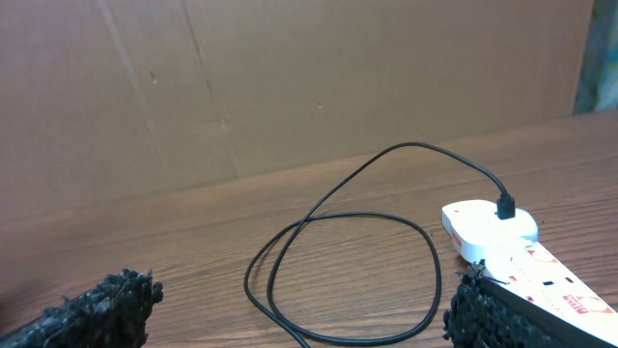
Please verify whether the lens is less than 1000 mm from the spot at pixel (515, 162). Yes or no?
Yes
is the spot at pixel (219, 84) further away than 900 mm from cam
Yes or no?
No
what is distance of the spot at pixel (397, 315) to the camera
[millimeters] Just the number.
290
